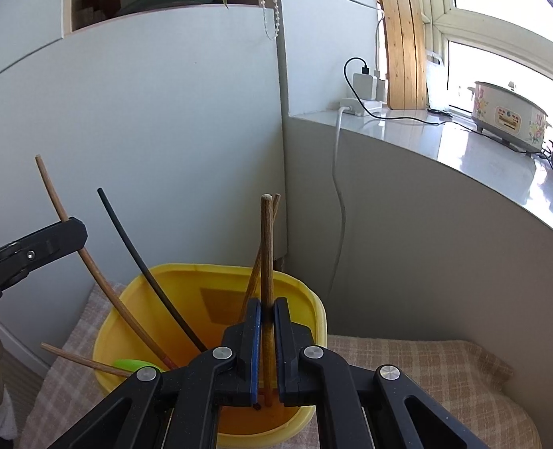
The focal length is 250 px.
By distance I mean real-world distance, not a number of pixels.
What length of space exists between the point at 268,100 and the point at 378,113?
23.5cm

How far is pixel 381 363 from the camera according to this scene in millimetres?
226

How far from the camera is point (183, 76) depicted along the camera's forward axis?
26.7 cm

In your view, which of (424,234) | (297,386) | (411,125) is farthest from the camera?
(411,125)

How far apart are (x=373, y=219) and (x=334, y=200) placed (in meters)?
0.075

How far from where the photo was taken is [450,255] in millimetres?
241

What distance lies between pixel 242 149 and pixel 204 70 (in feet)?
0.472

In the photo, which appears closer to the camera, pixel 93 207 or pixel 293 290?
pixel 293 290

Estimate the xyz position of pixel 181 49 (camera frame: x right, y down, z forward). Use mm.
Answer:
(-120, -233, 244)

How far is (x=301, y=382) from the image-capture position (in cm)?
6.5

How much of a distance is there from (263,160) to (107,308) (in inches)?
13.92

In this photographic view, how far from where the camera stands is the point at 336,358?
0.071 meters

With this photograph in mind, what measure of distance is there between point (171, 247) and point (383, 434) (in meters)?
0.391

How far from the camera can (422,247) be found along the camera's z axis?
0.898 feet

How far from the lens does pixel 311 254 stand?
0.489 metres

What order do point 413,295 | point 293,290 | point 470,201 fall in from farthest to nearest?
1. point 413,295
2. point 470,201
3. point 293,290

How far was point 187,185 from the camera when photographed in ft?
1.148

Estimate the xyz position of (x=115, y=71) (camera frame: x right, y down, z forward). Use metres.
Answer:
(-0.191, -0.192, 0.206)

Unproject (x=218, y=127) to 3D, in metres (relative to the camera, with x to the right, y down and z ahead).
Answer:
(-0.084, -0.145, 0.338)

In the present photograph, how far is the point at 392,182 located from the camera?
28.2 cm

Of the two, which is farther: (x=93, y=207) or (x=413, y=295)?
(x=413, y=295)

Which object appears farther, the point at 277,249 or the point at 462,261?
the point at 277,249

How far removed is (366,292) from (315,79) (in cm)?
38.4
